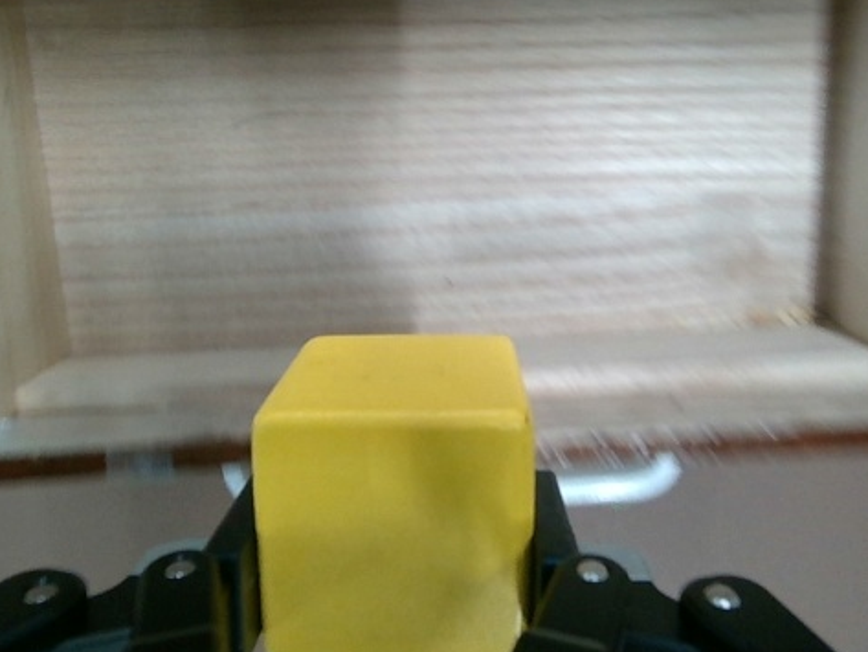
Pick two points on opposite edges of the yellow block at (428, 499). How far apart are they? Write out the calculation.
Actual size ≈ 4.9 cm
Opposite edges: (255, 499), (533, 499)
Size in the image = 533 − 255 = 278 px
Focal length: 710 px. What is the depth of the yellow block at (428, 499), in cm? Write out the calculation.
Distance from the camera = focal length × actual size / size in the image = 710 × 4.9 / 278 = 12.5 cm
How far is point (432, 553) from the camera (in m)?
0.126
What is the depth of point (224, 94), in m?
0.262
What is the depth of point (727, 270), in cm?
27.3
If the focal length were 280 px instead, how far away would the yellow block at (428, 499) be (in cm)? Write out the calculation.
Distance from the camera = focal length × actual size / size in the image = 280 × 4.9 / 278 = 4.9 cm
